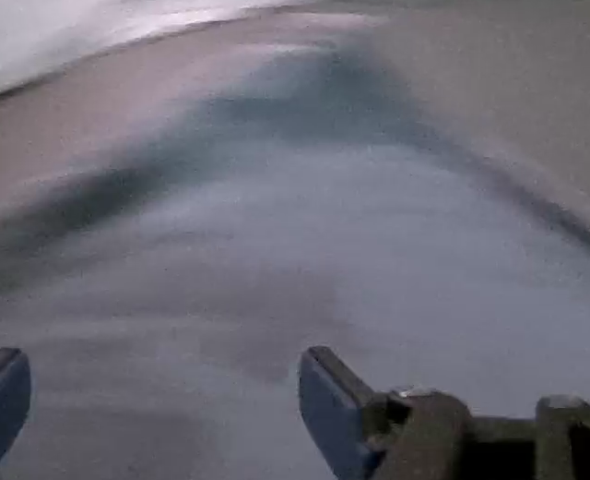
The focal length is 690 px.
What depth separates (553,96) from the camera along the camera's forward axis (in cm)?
24.4

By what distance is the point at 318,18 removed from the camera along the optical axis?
0.947ft

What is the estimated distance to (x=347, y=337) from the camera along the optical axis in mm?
186

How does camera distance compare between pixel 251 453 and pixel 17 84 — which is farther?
pixel 17 84

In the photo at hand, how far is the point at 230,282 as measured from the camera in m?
0.201

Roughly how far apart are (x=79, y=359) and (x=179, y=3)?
177mm

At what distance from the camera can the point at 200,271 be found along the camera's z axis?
0.668 ft

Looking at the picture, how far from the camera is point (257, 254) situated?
0.207m

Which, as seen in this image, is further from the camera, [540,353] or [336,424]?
[540,353]

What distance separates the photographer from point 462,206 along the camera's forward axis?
0.214 meters

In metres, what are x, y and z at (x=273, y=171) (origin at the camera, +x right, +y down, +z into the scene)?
(-0.007, -0.023, 0.229)

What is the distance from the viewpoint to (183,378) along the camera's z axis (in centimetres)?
18.1

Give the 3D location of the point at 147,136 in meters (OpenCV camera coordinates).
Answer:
(-0.053, -0.037, 0.239)

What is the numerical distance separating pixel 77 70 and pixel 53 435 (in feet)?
0.547

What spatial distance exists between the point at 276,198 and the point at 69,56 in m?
0.127

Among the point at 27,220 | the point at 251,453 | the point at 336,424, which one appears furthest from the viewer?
the point at 27,220

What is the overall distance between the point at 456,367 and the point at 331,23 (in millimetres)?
168

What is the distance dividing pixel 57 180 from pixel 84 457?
103 mm

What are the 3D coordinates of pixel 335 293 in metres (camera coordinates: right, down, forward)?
(0.012, 0.015, 0.197)

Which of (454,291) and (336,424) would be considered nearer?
(336,424)

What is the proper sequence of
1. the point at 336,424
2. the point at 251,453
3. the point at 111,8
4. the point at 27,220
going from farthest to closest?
the point at 111,8, the point at 27,220, the point at 251,453, the point at 336,424

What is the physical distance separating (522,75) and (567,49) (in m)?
0.030

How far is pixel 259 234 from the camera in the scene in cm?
21.2
